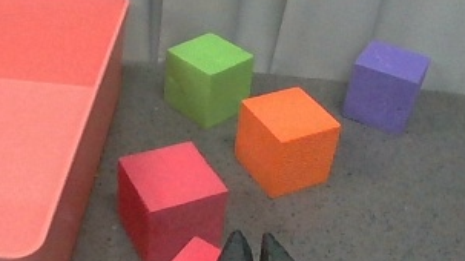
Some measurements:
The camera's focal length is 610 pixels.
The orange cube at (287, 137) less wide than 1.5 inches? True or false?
False.
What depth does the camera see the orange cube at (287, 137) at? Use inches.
18.7
